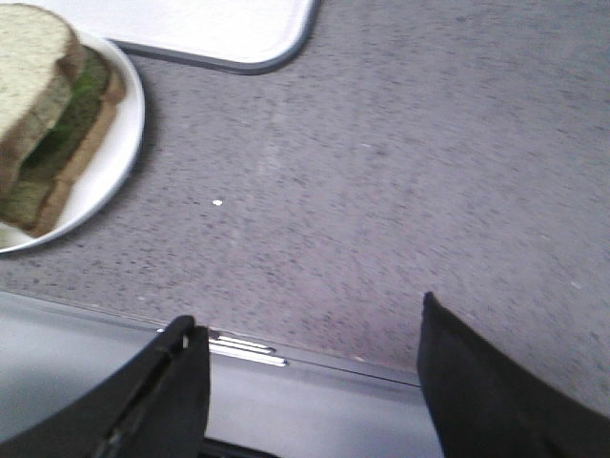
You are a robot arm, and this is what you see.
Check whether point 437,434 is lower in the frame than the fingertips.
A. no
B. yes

B

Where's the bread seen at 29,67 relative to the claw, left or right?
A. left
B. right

A

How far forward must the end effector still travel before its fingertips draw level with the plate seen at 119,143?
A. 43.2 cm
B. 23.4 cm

B

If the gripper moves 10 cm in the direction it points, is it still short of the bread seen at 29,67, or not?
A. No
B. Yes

B

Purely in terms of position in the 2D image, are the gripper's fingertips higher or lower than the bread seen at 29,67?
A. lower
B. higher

A

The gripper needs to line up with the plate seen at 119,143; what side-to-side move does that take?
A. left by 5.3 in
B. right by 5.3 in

A

